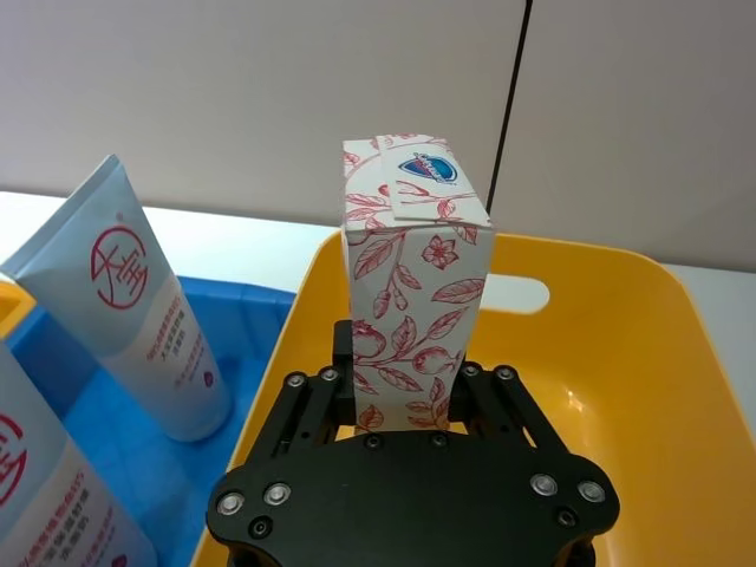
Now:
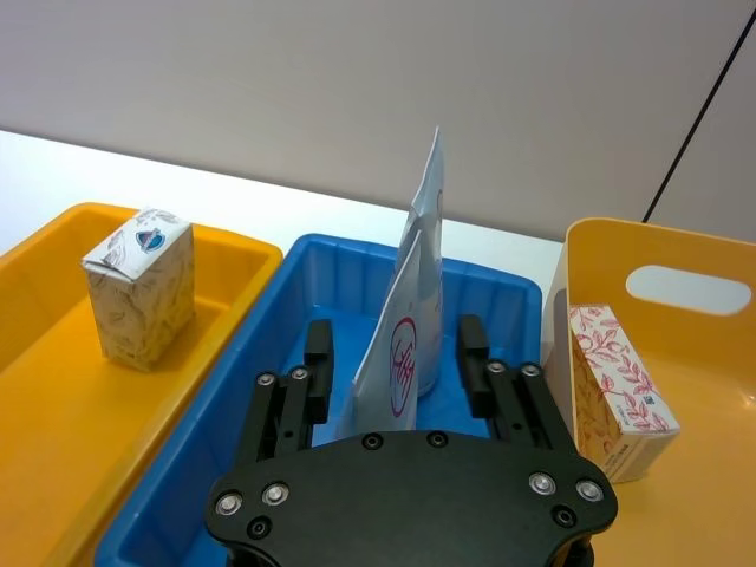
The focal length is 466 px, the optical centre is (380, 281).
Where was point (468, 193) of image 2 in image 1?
[307, 194]
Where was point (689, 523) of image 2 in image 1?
hidden
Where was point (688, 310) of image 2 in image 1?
[492, 311]
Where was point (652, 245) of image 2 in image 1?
hidden
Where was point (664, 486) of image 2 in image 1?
hidden
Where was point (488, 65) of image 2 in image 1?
[283, 58]
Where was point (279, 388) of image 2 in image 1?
on the gripper
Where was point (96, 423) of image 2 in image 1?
out of view
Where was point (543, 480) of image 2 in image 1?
on the gripper
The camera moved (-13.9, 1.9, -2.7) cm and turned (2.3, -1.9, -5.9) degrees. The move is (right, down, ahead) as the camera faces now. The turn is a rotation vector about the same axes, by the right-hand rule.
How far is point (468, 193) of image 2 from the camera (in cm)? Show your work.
In image 1: (307, 194)
Lens distortion: small
Without the rotation = (307, 194) rotated by (-2.3, 1.9, 5.9) degrees = (331, 207)
Disparity in x = 331 - 468 = -137 px
Pixels from centre = 331 - 380 = -49 px
Depth = (focal length * move right - pixels from centre * move ahead) / disparity = (466 * (-13.9) - (-49) * (-2.7)) / (-137) = (-6477.4 - 132.3) / (-137) = -6609.7 / (-137) = 48.2 cm
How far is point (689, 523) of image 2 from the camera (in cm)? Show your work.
In image 1: hidden, so can't triangulate
Estimated depth ≈ 27.4 cm
